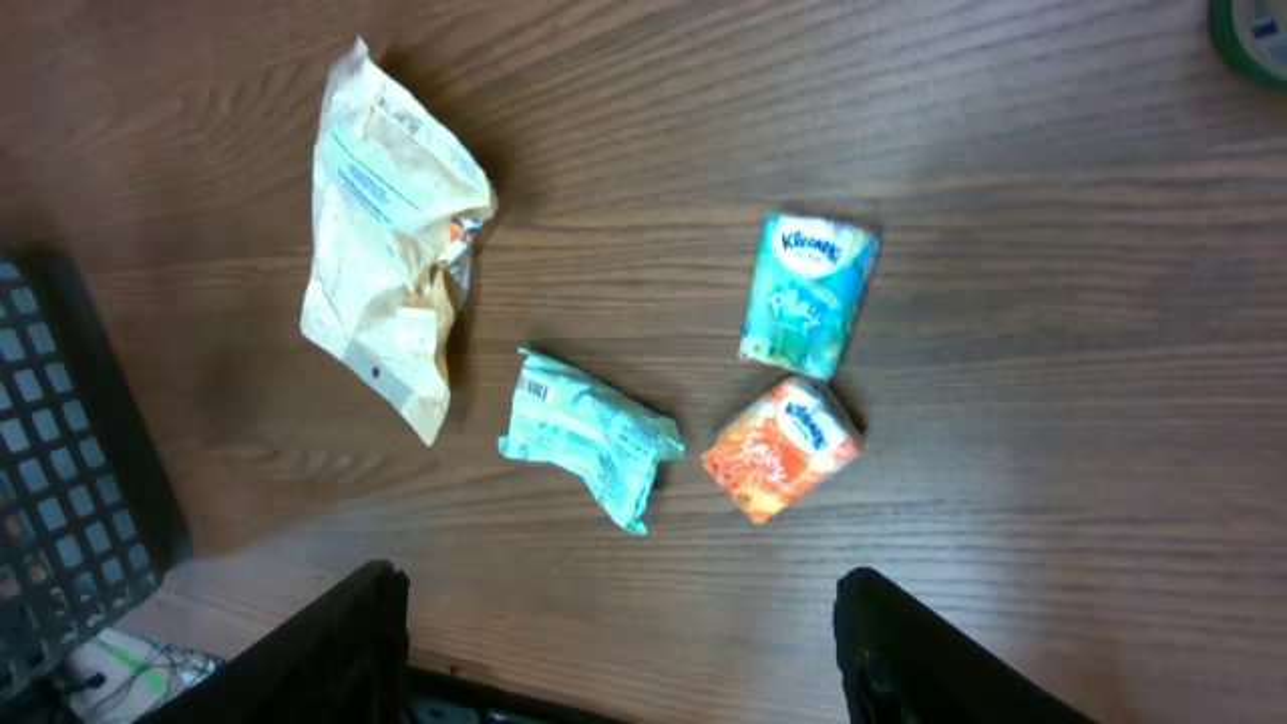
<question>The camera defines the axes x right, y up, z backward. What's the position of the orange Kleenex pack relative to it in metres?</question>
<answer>(0.078, -0.043, -0.338)</answer>
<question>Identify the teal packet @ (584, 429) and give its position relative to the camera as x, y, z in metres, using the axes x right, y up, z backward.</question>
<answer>(-0.032, -0.042, -0.391)</answer>
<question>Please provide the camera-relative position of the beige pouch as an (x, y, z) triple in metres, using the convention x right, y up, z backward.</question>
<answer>(-0.125, 0.085, -0.350)</answer>
